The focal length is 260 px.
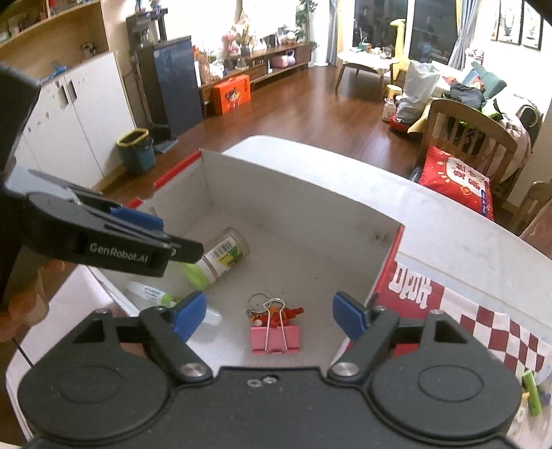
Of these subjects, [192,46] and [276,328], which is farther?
[192,46]

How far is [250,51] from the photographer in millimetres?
2503

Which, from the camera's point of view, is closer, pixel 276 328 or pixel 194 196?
pixel 276 328

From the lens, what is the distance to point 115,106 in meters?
1.45

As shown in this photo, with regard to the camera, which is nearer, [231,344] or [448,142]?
[231,344]

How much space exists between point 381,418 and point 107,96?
6.674 feet

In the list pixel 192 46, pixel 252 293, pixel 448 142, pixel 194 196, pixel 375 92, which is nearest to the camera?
pixel 252 293

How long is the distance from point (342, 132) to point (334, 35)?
9.348 feet

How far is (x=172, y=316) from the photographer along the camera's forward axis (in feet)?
0.31

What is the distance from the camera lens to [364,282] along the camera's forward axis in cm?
30.9

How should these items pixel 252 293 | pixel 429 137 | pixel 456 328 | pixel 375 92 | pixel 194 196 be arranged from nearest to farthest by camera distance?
pixel 456 328 → pixel 252 293 → pixel 194 196 → pixel 429 137 → pixel 375 92

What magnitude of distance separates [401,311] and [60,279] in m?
1.63

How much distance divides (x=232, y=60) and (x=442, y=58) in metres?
3.42

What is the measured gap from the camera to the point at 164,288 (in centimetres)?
31.5

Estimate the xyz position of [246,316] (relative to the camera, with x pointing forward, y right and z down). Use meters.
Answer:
(0.290, -0.026, 0.092)

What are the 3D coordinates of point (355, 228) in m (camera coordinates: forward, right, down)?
(0.274, 0.095, -0.010)

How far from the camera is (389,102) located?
211.6cm

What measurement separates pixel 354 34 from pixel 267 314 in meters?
4.95

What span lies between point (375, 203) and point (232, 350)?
31.8 centimetres

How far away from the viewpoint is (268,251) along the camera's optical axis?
348 mm

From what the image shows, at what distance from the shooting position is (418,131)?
1536mm

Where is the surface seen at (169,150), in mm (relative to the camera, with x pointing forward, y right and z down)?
(1948, -826, -719)

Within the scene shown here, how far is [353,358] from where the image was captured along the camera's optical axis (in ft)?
0.21
